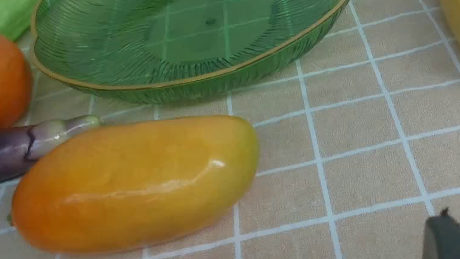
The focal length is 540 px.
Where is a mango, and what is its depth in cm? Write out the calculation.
Position in the image: (136, 181)
Opposite edges: (13, 200), (255, 172)
Apparent size = √((255 − 13)² + (200 − 172)²) = 244 px
Real size ≈ 11.7 cm
Depth = focal length × real size / apparent size = 540 × 11.7 / 244 = 25.9 cm
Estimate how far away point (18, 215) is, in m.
0.260
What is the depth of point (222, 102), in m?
0.357
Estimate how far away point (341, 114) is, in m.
0.327
